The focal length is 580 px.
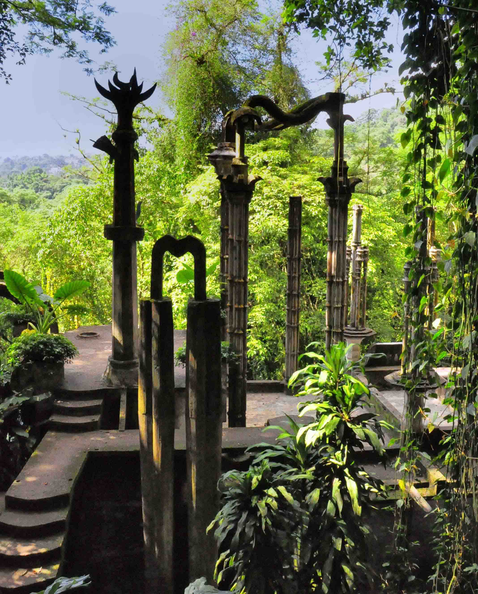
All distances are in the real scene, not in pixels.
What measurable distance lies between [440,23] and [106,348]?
6.33 metres

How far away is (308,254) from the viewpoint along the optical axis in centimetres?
1320

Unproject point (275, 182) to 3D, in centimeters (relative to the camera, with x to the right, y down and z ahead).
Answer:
(77, -242, 1225)

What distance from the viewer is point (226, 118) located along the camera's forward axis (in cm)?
661

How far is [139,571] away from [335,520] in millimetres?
2169

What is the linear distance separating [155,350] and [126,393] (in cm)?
212

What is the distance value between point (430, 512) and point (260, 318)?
9.53 meters

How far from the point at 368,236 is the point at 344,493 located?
376 inches

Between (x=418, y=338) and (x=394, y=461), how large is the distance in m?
2.18

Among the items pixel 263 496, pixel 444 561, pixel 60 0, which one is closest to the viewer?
pixel 444 561

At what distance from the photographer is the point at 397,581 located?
327 centimetres

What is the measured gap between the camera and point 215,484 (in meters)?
3.84

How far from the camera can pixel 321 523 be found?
322cm

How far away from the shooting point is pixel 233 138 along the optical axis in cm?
668

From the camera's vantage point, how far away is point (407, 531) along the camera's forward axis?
330 cm

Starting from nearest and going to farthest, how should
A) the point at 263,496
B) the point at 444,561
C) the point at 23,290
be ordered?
the point at 444,561 → the point at 263,496 → the point at 23,290

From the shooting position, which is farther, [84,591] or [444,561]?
[84,591]

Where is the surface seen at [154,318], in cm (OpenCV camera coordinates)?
(-56, 15, 387)

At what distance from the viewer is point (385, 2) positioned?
4367mm

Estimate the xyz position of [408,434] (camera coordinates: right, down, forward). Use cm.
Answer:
(84, 68, 287)

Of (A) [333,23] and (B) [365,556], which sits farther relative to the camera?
(A) [333,23]

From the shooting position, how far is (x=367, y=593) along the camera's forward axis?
12.7 feet

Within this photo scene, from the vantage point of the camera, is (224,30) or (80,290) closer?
(80,290)
